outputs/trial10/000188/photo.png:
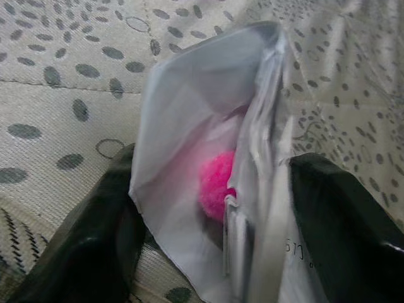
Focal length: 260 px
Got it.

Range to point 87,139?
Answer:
8.7 centimeters
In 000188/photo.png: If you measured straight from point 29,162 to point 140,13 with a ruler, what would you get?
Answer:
8.6 centimeters
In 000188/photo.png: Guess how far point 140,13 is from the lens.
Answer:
12.3 centimeters
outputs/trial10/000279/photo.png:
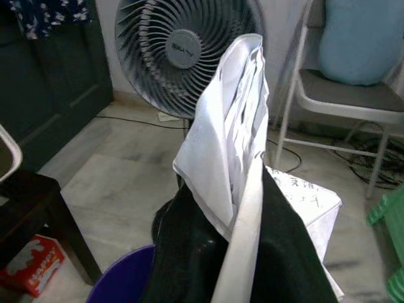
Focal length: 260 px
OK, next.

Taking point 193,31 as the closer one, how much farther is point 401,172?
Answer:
76.7 centimeters
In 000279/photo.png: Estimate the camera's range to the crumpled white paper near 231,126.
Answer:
7.8 centimeters
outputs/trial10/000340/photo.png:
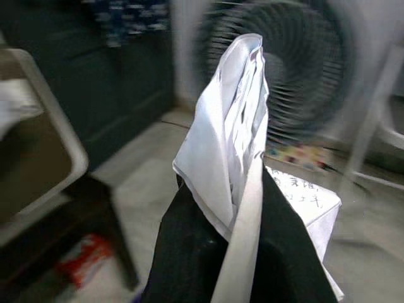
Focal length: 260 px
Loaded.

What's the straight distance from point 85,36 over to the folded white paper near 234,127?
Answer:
102.8 centimeters
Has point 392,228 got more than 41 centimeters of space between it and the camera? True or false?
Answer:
true
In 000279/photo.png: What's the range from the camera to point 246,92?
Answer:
9.4 centimeters
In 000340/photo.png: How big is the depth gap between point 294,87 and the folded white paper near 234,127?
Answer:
29.4 centimeters
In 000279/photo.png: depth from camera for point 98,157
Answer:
116.8 centimeters
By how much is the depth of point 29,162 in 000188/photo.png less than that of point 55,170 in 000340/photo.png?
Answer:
30.4 centimeters
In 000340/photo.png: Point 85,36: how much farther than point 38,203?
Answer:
55.6 centimeters
